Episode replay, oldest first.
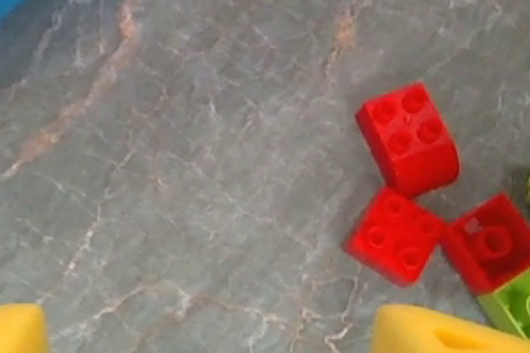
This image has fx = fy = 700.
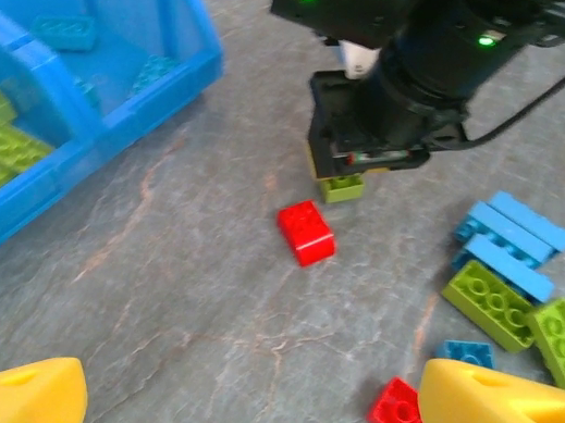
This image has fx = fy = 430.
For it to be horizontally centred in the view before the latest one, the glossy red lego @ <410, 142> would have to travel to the left.
